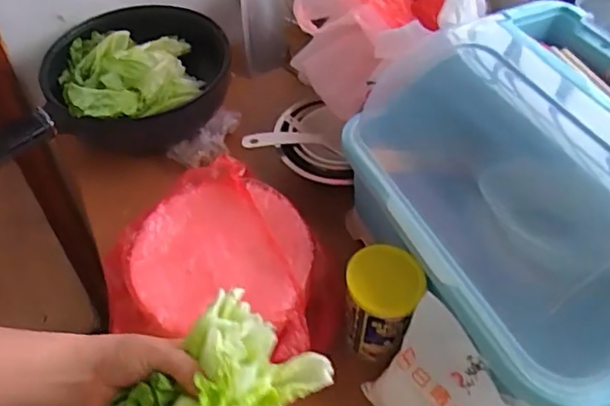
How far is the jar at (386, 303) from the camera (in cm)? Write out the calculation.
Edges: (384, 243), (384, 364)
Actual span ≈ 12.6 cm
Apparent span = 364 − 243 = 121 px
Focal length ≈ 560 px
Depth = focal length × actual span ÷ apparent span = 560 × 12.6 ÷ 121 = 58.3 cm
